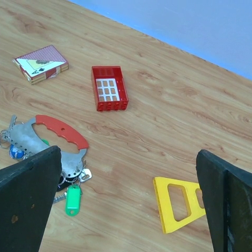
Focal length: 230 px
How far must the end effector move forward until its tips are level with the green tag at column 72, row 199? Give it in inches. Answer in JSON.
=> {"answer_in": 2.4}
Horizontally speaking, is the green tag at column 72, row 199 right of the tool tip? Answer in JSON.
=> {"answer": false}
